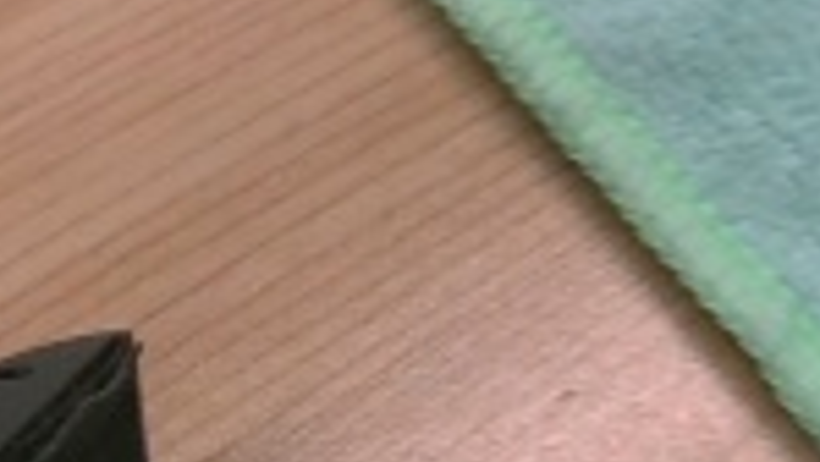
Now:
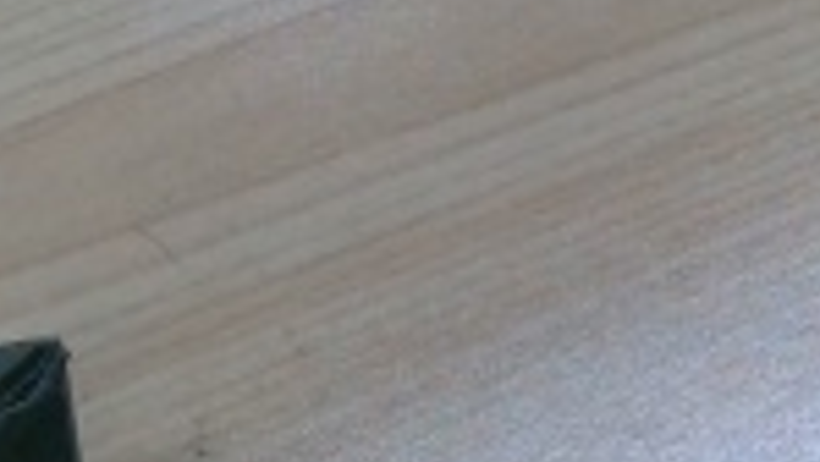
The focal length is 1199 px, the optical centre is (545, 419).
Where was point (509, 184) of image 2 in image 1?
out of view
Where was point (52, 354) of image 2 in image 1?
on the gripper
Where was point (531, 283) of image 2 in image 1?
out of view
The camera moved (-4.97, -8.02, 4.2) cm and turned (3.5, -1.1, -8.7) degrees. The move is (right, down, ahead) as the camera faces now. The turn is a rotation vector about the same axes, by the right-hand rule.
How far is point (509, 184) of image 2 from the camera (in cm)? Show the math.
Same point in image 1: out of view, so can't triangulate
Depth by eye ≈ 11.6 cm
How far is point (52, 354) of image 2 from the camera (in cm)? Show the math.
Same point in image 1: it moves with the camera, so can't triangulate
Depth by eye ≈ 8.4 cm
